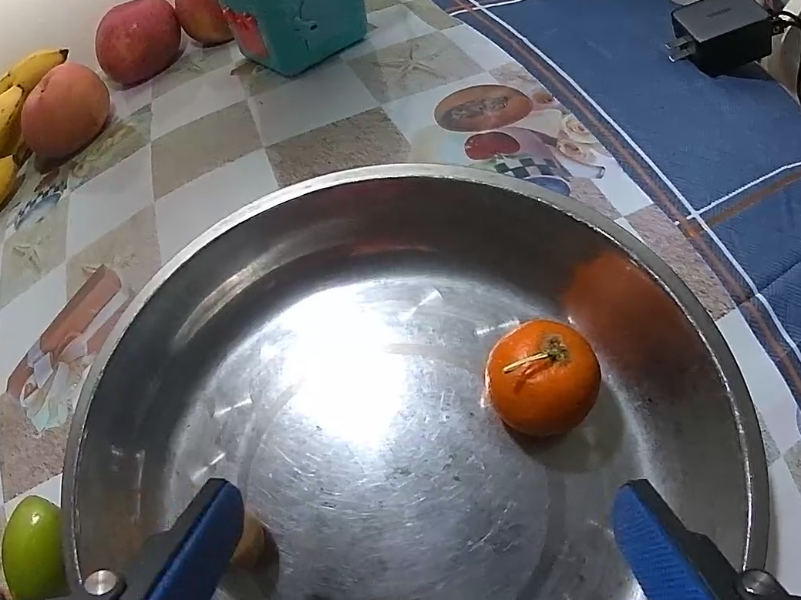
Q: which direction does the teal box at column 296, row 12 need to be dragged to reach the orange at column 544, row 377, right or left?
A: Right
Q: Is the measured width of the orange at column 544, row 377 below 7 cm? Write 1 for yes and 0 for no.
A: 1
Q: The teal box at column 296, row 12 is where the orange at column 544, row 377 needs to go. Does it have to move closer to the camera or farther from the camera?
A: Farther
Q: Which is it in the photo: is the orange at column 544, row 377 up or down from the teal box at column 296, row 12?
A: Down
